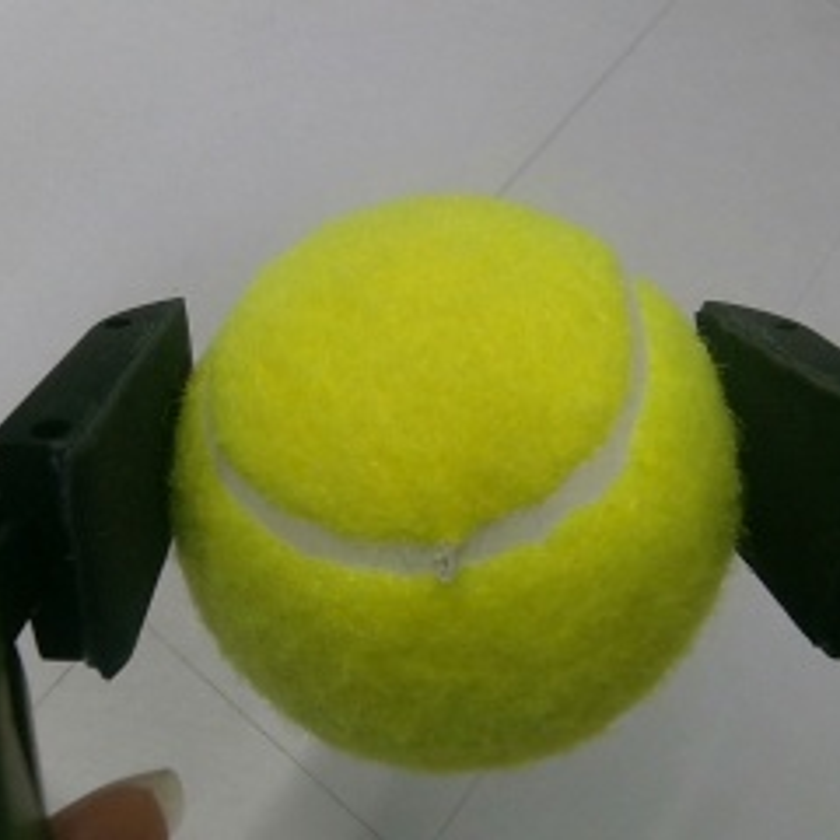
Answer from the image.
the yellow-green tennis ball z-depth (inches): 3.0
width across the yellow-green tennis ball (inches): 2.5
